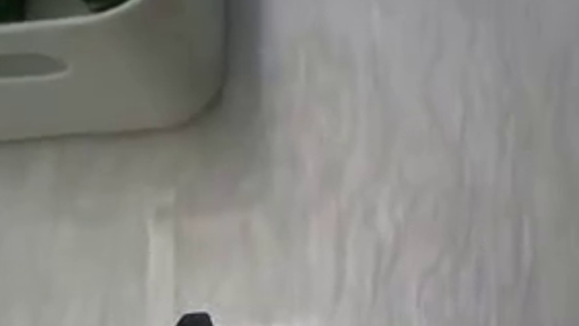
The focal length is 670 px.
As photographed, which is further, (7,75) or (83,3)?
(83,3)

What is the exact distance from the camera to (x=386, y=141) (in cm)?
25.0

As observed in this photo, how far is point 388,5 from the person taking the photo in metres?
0.271

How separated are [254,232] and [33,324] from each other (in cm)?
8.5

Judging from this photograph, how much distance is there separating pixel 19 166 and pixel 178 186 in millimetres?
63

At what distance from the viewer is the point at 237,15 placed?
0.278m

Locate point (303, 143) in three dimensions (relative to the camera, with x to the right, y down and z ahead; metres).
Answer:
(0.006, -0.007, 0.254)

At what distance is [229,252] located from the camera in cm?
24.2

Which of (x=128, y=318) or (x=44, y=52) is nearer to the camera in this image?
(x=44, y=52)

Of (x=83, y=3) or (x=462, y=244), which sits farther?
(x=83, y=3)

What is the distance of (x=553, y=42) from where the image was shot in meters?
0.256

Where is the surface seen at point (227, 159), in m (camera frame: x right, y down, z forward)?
(-0.022, -0.001, 0.256)

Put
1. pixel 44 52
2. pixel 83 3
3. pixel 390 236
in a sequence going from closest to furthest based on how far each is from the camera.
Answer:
1. pixel 44 52
2. pixel 390 236
3. pixel 83 3

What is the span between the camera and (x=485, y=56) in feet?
0.845

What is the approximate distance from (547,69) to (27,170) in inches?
7.95

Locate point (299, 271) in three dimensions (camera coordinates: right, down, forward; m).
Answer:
(0.004, 0.039, 0.236)

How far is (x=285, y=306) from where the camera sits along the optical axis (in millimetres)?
232

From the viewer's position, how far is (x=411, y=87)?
10.11 inches

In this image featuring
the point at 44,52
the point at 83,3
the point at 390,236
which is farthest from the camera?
the point at 83,3

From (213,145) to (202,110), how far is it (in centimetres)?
1.5

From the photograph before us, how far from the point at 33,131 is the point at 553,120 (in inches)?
7.58

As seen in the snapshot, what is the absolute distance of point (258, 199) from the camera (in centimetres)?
24.8
